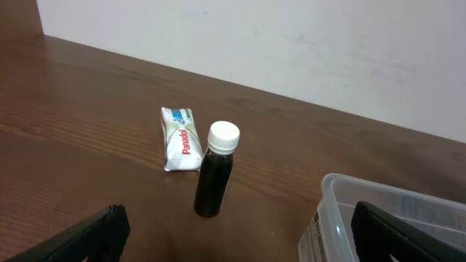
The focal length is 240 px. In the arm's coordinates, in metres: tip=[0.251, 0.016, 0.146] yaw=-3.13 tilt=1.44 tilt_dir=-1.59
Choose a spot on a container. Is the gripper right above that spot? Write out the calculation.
Container: pixel (434, 214)
Spot straight below the gripper: below the image
Error right in the image: about 0.227 m
Error up in the image: about 0.091 m
Image right, in the arm's axes = (cos(yaw), sin(yaw)) = (cos(-3.13), sin(-3.13)) = (-1.000, -0.012)
Image up, in the arm's axes = (-sin(yaw), cos(yaw)) = (0.012, -1.000)
Move = error right * image right + error up * image up = 0.227 * (-1.000, -0.012) + 0.091 * (0.012, -1.000) = (-0.226, -0.094) m
New position = tip + move = (0.251, 0.016) + (-0.226, -0.094) = (0.025, -0.078) m
Distance to move = sqrt((-0.226)^2 + (-0.094)^2) = 0.245 m
Lined up (within 0.02 m)? 0.245 >= 0.02, so no
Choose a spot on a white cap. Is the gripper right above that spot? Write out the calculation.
White cap: pixel (223, 133)
Spot straight below the gripper: below the image
Error right in the image: about 0.000 m
Error up in the image: about 0.123 m
Image right, in the arm's axes = (cos(yaw), sin(yaw)) = (cos(-3.13), sin(-3.13)) = (-1.000, -0.012)
Image up, in the arm's axes = (-sin(yaw), cos(yaw)) = (0.012, -1.000)
Move = error right * image right + error up * image up = 0.000 * (-1.000, -0.012) + 0.123 * (0.012, -1.000) = (0.001, -0.123) m
New position = tip + move = (0.251, 0.016) + (0.001, -0.123) = (0.252, -0.107) m
Distance to move = sqrt(0.001^2 + (-0.123)^2) = 0.123 m
Lined up (within 0.02 m)? 0.123 >= 0.02, so no
